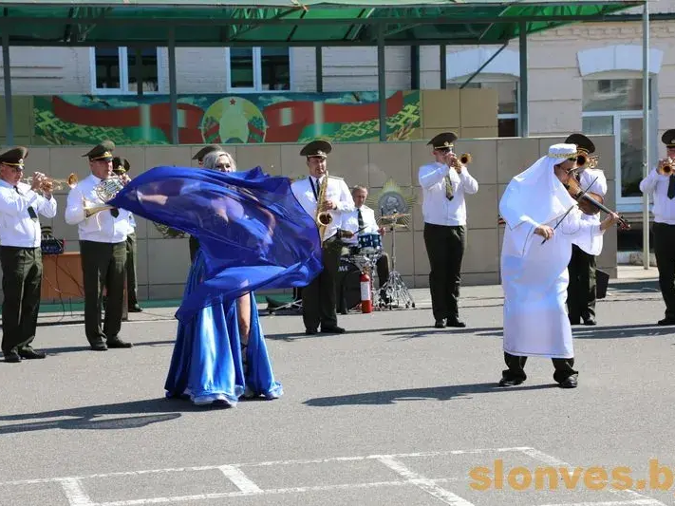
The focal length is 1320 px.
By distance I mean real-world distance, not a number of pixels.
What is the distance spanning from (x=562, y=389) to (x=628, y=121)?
17733mm

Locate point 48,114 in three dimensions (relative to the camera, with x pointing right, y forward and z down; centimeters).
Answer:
(-467, 2128, -224)

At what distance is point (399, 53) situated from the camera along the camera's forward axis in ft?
83.2

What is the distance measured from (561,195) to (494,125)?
39.9 ft

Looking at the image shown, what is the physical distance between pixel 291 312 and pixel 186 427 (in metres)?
7.90

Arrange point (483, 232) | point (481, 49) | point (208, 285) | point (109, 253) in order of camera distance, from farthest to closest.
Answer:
point (481, 49) → point (483, 232) → point (109, 253) → point (208, 285)

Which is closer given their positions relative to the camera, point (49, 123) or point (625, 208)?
point (49, 123)

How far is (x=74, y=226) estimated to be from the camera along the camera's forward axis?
1851cm

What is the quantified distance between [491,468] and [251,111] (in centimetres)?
1537

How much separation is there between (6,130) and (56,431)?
11.4 metres

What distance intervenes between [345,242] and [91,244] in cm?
333

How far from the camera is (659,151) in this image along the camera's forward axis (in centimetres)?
2656

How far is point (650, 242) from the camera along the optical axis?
24.7 m

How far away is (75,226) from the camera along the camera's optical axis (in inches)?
732

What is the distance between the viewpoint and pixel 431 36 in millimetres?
22637

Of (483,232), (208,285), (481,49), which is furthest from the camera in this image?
(481,49)

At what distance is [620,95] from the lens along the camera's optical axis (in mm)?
27134

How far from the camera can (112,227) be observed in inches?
541

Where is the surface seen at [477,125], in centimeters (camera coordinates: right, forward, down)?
(238, 2250, -217)

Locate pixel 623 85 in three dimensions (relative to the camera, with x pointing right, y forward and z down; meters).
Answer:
(5.88, 27.13, -3.44)

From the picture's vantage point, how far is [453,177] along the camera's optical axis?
15.1m

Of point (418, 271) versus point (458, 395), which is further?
point (418, 271)

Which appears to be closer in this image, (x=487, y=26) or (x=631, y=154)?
(x=487, y=26)
